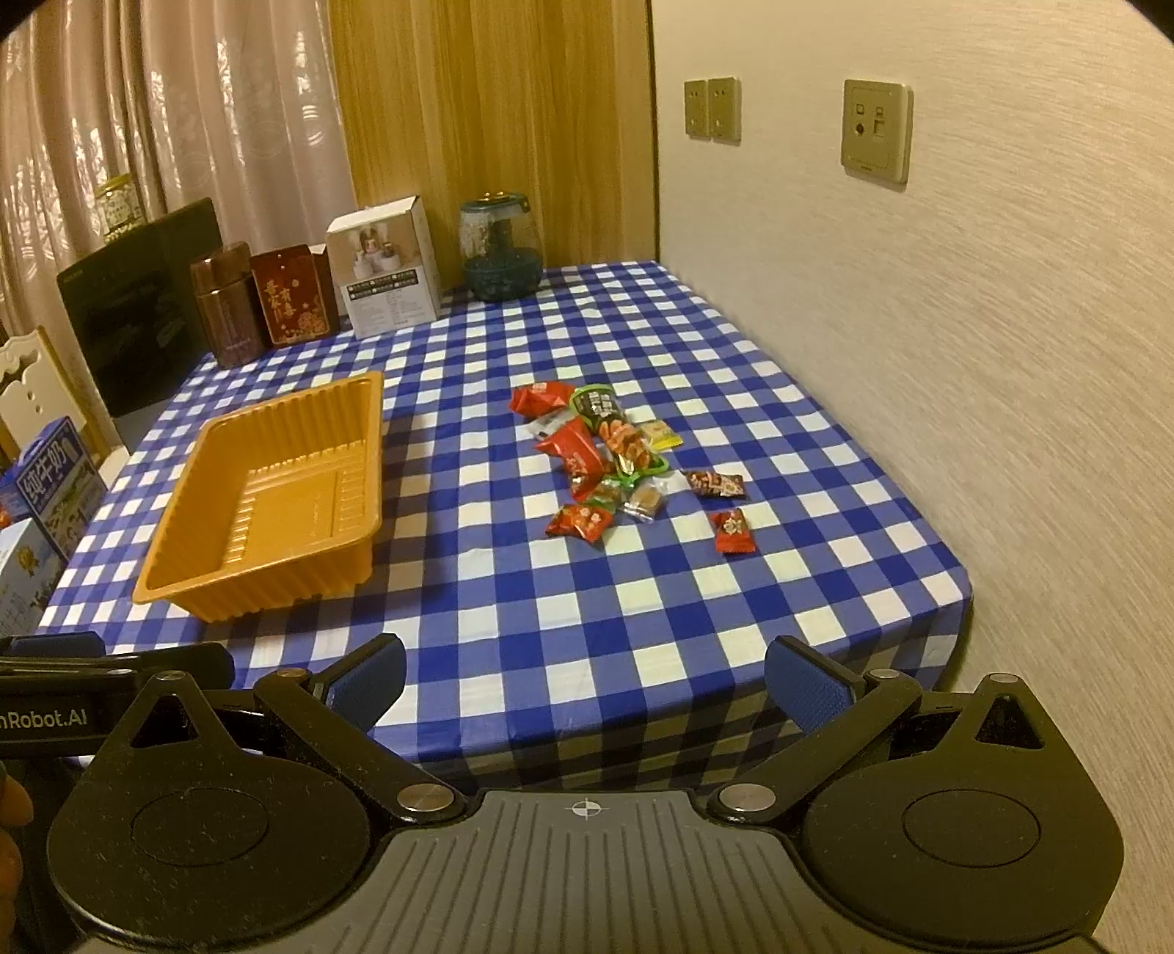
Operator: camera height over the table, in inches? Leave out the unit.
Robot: 11.4
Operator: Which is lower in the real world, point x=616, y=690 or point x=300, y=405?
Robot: point x=616, y=690
